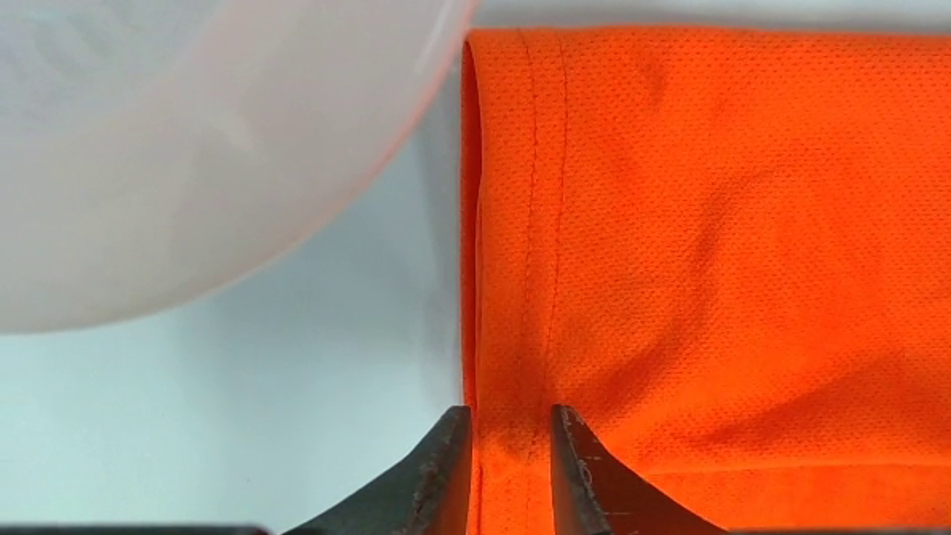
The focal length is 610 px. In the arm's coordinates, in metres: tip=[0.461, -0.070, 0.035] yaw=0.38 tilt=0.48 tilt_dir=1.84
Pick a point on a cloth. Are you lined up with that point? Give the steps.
Cloth: at (742, 241)
Spot straight below the gripper: (505, 399)
Gap right in the picture ≈ 0.060 m
Gap up in the picture ≈ 0.039 m
Picture right, in the arm's axes = (cos(yaw), sin(yaw)) = (cos(0.38), sin(0.38)) = (0.929, 0.371)
Picture up, in the arm's axes = (-sin(yaw), cos(yaw)) = (-0.371, 0.929)
Move = gap right × picture right + gap up × picture up = 0.060 × (0.929, 0.371) + 0.039 × (-0.371, 0.929) = (0.041, 0.058) m
New position = tip + move = (0.461, -0.070) + (0.041, 0.058) = (0.502, -0.012) m
Distance to move = √(0.041² + 0.058²) = 0.071 m
Lined up (within 0.02 m)? 0.071 ≥ 0.02, so no
